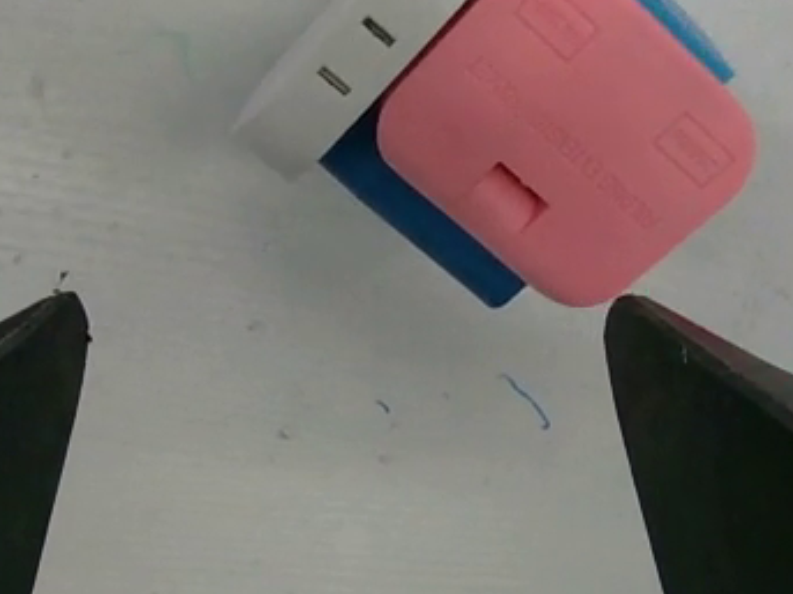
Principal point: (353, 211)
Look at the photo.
If the gripper's fingertips are the origin and the axes are the camera's (x right, y down, z forward), what are the plug's coordinates in inches?
Answer:
(0.2, -1.9, 0.8)
Relative to the point where the closed fingertips meet, find the position of the socket along the camera axes x right, y down, z forward. Give the answer in inches.
Answer:
(1.7, -1.3, 1.0)
